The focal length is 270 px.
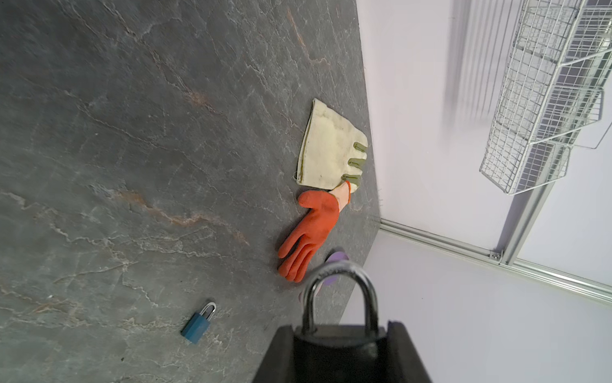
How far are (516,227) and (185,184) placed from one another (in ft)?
2.483

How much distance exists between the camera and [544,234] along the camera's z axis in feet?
2.099

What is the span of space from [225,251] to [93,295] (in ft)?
0.426

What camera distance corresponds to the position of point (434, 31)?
478mm

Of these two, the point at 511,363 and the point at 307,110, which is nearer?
the point at 307,110

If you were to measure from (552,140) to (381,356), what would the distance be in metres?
0.598

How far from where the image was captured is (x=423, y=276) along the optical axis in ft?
2.723

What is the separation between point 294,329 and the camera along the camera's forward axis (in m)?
0.092

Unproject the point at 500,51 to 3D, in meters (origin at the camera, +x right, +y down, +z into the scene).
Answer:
(0.346, -0.232, 0.447)

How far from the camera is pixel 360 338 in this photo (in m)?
0.086

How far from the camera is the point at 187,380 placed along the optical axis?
34.4cm

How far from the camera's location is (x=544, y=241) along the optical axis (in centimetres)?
65.8

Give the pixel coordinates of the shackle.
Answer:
[337,283]

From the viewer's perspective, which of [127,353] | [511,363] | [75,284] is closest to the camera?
[75,284]

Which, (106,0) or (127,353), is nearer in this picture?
(106,0)

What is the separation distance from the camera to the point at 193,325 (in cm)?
32.2

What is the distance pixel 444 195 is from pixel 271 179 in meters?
0.566

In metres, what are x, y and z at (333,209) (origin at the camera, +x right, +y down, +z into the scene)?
(0.057, 0.031, 0.532)
